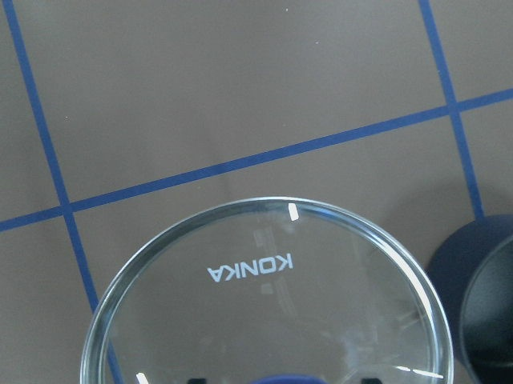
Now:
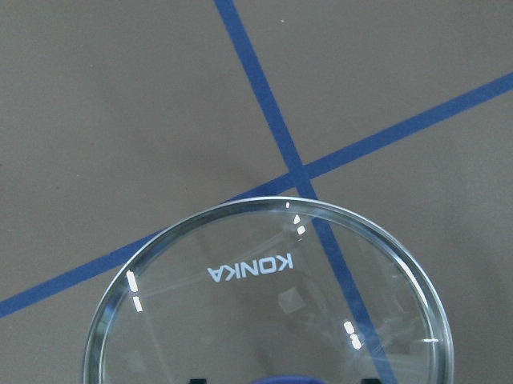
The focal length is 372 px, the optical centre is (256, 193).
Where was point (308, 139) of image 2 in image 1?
[75, 187]
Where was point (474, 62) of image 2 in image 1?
[183, 157]
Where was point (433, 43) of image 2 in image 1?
[157, 142]
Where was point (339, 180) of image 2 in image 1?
[92, 216]
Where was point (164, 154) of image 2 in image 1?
out of view
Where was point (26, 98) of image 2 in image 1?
out of view
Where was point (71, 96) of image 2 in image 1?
out of view
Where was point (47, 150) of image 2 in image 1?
out of view
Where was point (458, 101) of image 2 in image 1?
[170, 179]
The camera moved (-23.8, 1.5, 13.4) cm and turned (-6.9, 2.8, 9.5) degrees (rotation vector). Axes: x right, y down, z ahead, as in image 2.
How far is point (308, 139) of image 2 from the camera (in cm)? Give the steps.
In image 1: (75, 187)
Lens distortion: small
Without the rotation = (75, 187) rotated by (6.9, -2.8, -9.5) degrees = (49, 174)
Shift in x = 49 − 308 = -259 px
Pixels from centre = 49 − 256 = -207 px
Depth = (focal length × move right − pixels from centre × move ahead) / shift = (372 × (-23.8) − (-207) × 13.4) / (-259) = (-8853.6 − (-2773.8)) / (-259) = -6079.8 / (-259) = 23.5 cm
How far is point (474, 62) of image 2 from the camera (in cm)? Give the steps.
In image 1: (183, 157)
Lens distortion: small
Without the rotation = (183, 157) rotated by (6.9, -2.8, -9.5) degrees = (154, 125)
Shift in x = 154 − 474 = -320 px
Pixels from centre = 154 − 256 = -102 px
Depth = (focal length × move right − pixels from centre × move ahead) / shift = (372 × (-23.8) − (-102) × 13.4) / (-320) = (-8853.6 − (-1366.8)) / (-320) = -7486.8 / (-320) = 23.4 cm
